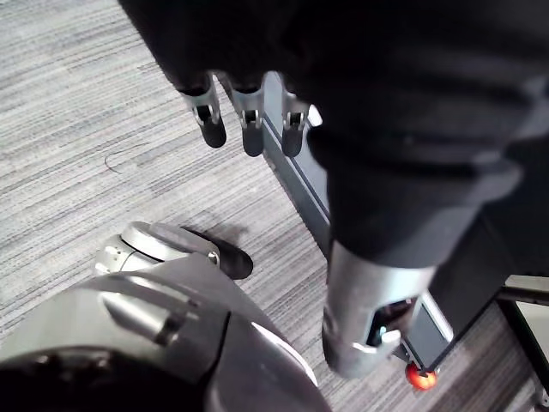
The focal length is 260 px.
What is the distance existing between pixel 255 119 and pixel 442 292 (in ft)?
1.703

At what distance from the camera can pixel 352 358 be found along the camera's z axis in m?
0.103

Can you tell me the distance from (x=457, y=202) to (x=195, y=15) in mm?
80

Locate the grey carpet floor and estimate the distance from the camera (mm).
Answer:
(78,129), 521 mm

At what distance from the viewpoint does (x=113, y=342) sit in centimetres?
8.6

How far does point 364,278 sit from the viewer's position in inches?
3.15

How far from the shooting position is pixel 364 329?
93 millimetres

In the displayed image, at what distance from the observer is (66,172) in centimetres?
50.4

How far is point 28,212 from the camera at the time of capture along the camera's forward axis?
478 mm

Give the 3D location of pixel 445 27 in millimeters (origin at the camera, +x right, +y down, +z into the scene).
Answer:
(28, -31, 44)

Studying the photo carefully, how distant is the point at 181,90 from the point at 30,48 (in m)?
0.677

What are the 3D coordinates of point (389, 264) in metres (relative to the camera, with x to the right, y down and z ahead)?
(0.031, 0.015, 0.074)

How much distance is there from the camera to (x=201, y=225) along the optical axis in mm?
549

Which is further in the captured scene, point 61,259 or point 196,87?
point 61,259

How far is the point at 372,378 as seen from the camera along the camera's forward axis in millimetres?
584

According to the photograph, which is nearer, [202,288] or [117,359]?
[117,359]

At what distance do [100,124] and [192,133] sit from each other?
7.03 inches

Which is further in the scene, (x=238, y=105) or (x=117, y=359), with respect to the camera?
(x=238, y=105)
